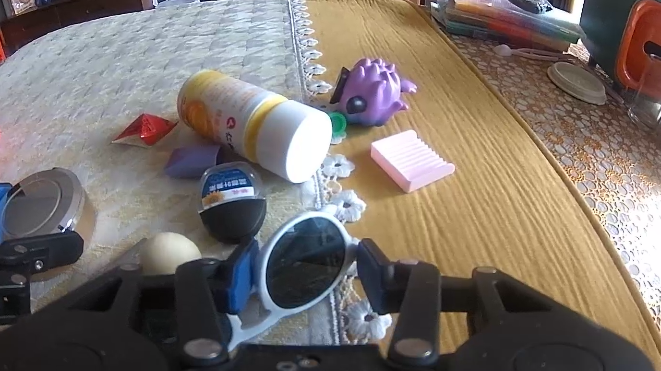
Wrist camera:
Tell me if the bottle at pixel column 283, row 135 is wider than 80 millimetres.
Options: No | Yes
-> No
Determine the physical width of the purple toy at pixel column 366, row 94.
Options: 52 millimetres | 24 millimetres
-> 52 millimetres
